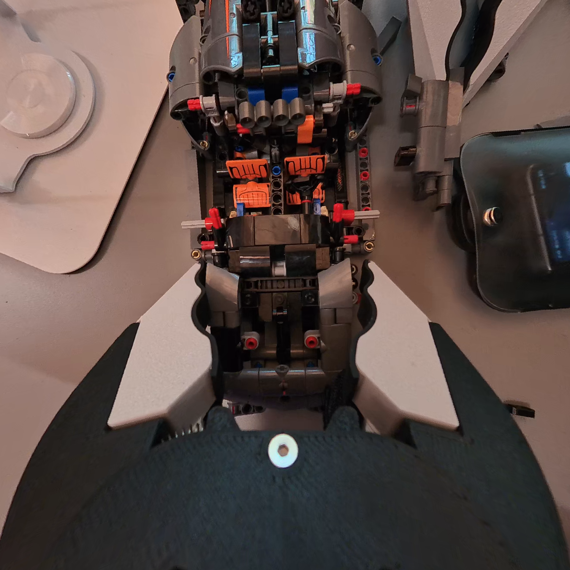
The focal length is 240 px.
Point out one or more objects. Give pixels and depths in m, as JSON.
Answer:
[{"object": "tan table", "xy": [129, 308], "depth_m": 0.169}]

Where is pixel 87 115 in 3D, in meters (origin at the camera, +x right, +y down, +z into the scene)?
(-0.141, -0.121, 0.171)

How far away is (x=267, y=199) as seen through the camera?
13.7cm

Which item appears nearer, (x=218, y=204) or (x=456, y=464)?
(x=456, y=464)

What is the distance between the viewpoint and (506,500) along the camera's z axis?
1.80 inches

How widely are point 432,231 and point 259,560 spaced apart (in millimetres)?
180

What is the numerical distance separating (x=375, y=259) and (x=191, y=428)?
0.142m

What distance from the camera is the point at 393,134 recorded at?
0.549ft

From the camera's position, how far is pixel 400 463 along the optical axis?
0.047 meters

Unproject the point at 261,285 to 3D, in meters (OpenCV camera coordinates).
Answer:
(-0.012, 0.000, 0.125)

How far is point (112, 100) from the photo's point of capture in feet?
0.577

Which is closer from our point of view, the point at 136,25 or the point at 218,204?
the point at 218,204

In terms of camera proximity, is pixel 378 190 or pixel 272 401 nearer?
pixel 272 401

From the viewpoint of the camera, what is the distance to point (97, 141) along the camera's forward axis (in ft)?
0.572

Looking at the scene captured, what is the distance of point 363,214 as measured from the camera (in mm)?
140

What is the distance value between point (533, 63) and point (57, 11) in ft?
1.147

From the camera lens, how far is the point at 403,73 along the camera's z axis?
0.556ft

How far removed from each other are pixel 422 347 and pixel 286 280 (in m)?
0.068
